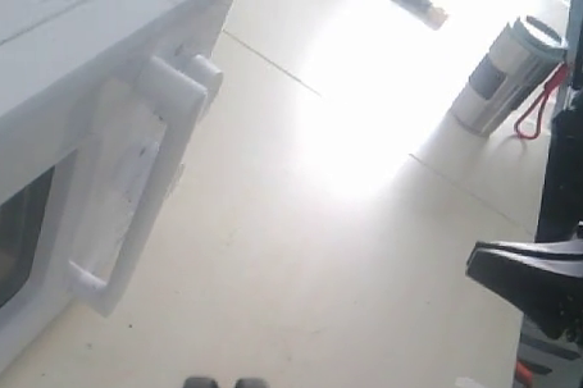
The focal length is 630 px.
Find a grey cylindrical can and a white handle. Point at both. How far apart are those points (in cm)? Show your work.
Grey cylindrical can: at (523, 56), depth ≈ 79.9 cm
White handle: at (176, 96), depth ≈ 31.6 cm
Gap in the image plane ≈ 43.2 cm
Depth gap = 79.9 - 31.6 = 48.3 cm
Straight-line distance = √(gap in the image plane² + depth gap²) = √(43.2² + 48.3²) = 64.8 cm
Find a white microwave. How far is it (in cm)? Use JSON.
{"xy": [7, 150], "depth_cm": 24.6}
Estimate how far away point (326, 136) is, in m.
0.751
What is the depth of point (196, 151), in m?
0.651
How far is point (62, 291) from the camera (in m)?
0.441
